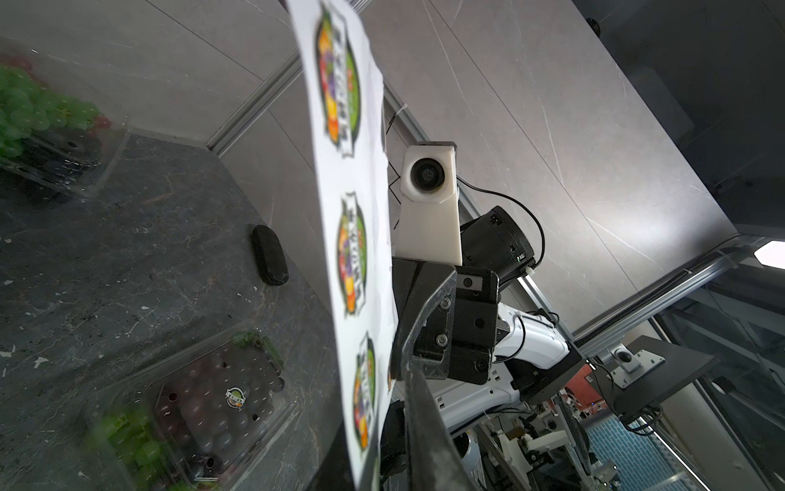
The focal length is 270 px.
Where's the white sticker sheet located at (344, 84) relative to the claw, left or right? Tell me briefly.
Answer:
Should be left.
up/down in my cam frame to face the white sticker sheet
Tell me briefly.
Answer:
Looks like up.
